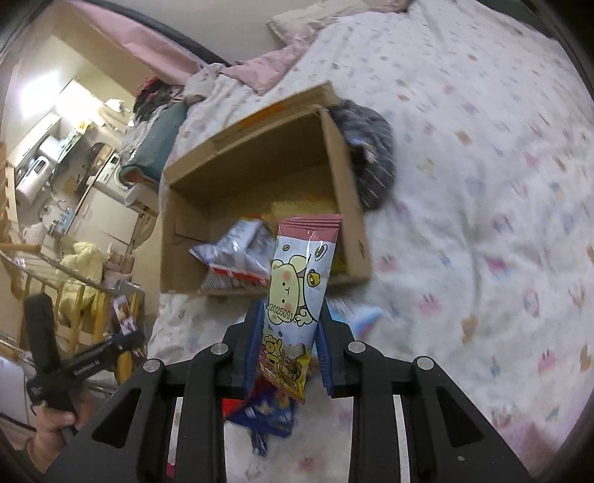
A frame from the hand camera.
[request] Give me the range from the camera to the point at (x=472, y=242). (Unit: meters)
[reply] 0.192 m
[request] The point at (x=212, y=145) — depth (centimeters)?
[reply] 46.1 cm
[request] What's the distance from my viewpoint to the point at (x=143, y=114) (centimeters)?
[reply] 74.7 cm
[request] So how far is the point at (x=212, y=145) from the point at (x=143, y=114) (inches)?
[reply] 26.3 in
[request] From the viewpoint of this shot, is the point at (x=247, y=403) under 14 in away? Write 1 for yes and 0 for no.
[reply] 1
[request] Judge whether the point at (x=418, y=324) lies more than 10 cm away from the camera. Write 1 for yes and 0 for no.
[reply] 1
